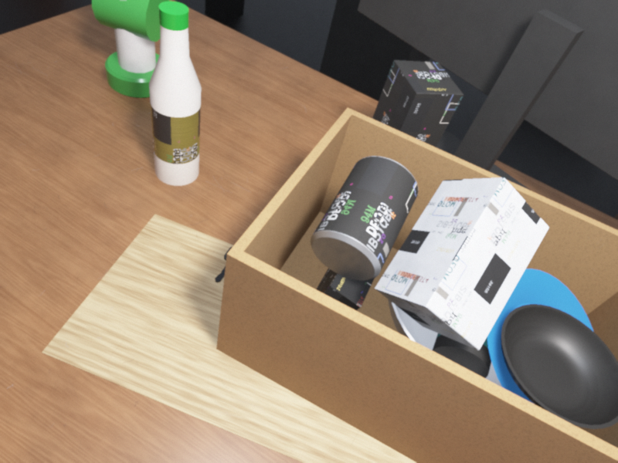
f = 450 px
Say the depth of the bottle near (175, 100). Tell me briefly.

Roughly 521 millimetres from the viewpoint.

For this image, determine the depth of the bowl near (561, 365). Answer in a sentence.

That's 413 millimetres.

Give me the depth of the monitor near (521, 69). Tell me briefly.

589 millimetres from the camera.

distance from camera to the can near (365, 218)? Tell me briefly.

About 411 millimetres.

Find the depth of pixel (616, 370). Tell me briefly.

396 millimetres from the camera.

